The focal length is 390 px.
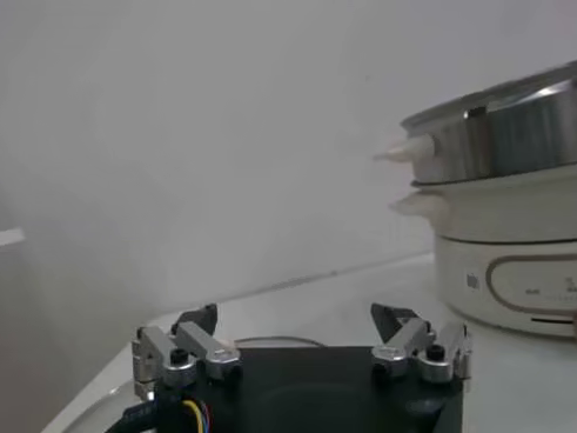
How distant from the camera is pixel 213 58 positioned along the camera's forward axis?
0.683m

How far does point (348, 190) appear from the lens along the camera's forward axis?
2.345 feet

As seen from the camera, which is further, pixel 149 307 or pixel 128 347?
pixel 149 307

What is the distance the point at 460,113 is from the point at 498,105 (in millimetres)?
33

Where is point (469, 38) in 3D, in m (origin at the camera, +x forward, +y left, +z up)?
(0.680, -0.310, 0.305)

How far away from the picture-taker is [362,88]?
69.1 cm

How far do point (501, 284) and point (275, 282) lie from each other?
1.496 ft

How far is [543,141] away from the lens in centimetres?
29.7

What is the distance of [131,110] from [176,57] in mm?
126

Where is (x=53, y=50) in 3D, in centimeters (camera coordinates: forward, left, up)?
(67.7, 42.2, 29.8)

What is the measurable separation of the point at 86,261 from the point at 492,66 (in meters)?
0.823

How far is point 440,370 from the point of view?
149 mm

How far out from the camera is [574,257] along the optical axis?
0.971 ft

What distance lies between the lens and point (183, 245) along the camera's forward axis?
28.69 inches

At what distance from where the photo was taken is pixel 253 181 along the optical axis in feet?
2.338

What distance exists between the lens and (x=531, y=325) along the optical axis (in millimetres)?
323

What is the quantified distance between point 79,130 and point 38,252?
25.2cm

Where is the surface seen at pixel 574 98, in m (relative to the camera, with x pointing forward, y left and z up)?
(0.285, -0.204, 0.084)

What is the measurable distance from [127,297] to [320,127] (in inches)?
19.29
